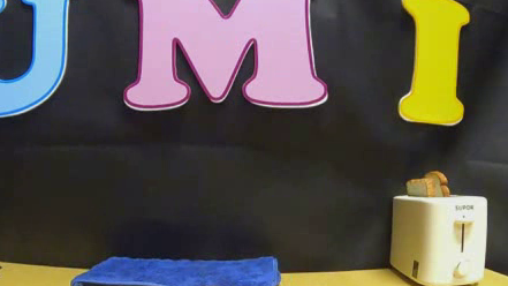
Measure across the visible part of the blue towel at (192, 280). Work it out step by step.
Physical size ≈ 35.7 cm
Edges: (71, 282), (279, 280)
Size in pixels = √((279 - 71)² + (282 - 280)²) = 208 px
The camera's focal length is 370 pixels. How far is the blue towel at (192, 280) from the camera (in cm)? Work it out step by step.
Depth = focal length × physical size / size in pixels = 370 × 35.7 / 208 = 63.5 cm
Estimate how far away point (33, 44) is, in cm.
61.6
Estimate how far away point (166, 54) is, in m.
0.621
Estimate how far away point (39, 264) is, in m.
0.770
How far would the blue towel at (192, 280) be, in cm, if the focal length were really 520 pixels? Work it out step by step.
Depth = focal length × physical size / size in pixels = 520 × 35.7 / 208 = 89.2 cm
